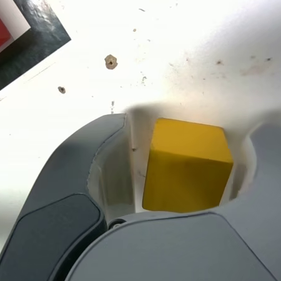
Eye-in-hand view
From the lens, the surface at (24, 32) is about 14 centimetres away.
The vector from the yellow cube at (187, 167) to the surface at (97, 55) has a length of 8 centimetres.
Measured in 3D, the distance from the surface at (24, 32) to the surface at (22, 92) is 4 centimetres.
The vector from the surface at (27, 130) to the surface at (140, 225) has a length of 15 centimetres.
